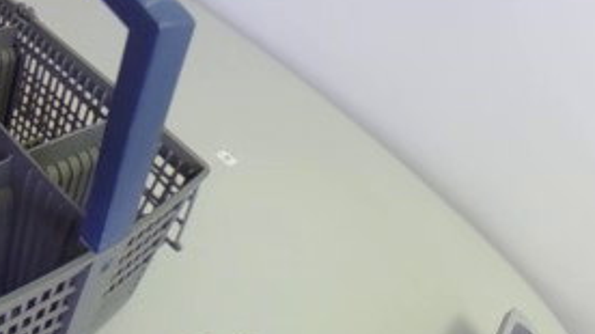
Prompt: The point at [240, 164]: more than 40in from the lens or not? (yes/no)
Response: no

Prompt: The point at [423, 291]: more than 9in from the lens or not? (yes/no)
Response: yes

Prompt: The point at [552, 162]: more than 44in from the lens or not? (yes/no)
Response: no

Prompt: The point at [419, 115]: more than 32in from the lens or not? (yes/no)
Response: no

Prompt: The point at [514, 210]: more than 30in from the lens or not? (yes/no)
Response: no

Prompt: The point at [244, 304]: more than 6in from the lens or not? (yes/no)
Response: yes

